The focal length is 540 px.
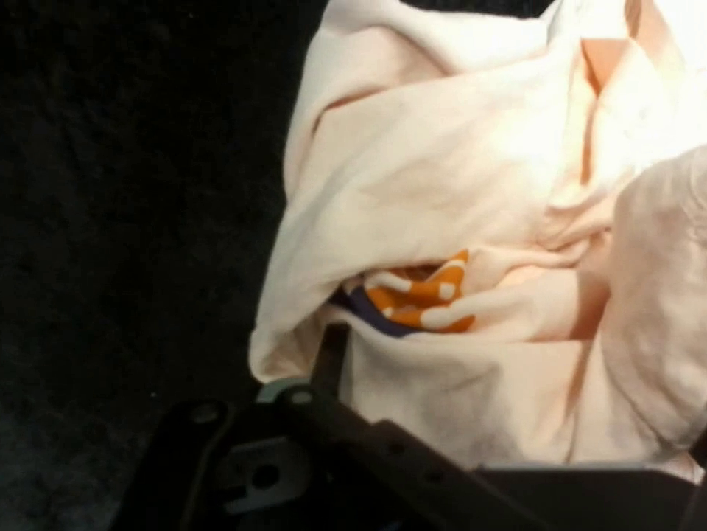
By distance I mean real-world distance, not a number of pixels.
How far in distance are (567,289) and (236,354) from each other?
11.0cm

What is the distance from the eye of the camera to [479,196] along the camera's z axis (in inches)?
6.20

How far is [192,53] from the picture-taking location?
20.1cm

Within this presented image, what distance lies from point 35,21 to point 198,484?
0.572 ft

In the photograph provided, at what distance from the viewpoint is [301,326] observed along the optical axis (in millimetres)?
159

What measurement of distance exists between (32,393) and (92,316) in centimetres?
2.8

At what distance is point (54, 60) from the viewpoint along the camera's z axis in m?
0.190

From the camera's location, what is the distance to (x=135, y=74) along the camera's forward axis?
19.5 cm

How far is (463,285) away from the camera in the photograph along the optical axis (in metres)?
0.153

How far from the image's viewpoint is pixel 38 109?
18.6cm

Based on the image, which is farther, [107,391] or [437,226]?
[107,391]

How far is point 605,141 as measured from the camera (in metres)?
0.173

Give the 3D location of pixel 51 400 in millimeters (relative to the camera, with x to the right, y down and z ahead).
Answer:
(-92, 42, 174)

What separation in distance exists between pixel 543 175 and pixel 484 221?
1.03 inches

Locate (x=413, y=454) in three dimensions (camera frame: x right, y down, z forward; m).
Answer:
(0.010, 0.031, 0.089)

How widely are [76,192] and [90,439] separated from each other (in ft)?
0.259

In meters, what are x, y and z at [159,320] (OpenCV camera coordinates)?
(-0.064, 0.018, 0.185)

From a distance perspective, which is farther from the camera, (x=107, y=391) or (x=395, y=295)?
(x=107, y=391)

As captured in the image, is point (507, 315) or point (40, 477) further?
point (40, 477)

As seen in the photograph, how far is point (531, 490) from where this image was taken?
8.7 centimetres

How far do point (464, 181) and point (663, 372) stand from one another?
0.239ft
